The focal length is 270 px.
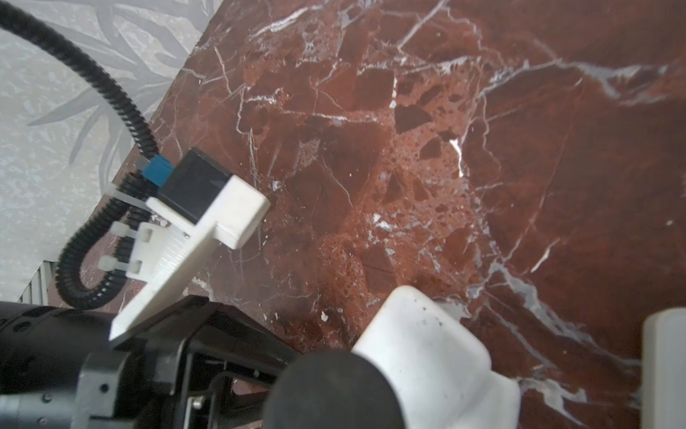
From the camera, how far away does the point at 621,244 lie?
13.0 cm

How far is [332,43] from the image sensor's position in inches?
11.20

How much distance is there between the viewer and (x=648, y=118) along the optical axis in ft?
0.467

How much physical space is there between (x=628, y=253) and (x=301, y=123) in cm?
23.8

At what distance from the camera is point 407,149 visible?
199 mm

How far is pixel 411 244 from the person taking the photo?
0.174 m

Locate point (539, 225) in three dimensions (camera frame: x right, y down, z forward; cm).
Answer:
(10.2, 0.5, 14.7)

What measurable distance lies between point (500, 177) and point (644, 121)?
0.064m

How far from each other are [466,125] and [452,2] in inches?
4.45

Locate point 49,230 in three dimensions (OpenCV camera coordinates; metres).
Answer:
(-0.553, 0.028, 0.478)

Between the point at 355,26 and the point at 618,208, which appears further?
the point at 355,26

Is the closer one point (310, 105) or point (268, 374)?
point (268, 374)

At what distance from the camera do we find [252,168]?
27.8 cm

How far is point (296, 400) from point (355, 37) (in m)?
0.293

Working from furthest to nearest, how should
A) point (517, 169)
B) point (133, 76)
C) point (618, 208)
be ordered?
point (133, 76)
point (517, 169)
point (618, 208)

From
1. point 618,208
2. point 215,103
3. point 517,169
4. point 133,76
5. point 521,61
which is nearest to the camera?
point 618,208

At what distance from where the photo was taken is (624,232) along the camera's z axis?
13.1cm

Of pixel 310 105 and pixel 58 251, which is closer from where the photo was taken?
pixel 310 105

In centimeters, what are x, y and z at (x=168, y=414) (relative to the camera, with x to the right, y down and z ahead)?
(-7.1, 7.6, 10.4)

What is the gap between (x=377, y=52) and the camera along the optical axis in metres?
0.249

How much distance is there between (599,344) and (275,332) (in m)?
0.179

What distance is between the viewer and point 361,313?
0.173 meters

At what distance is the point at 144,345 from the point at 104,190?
579 millimetres
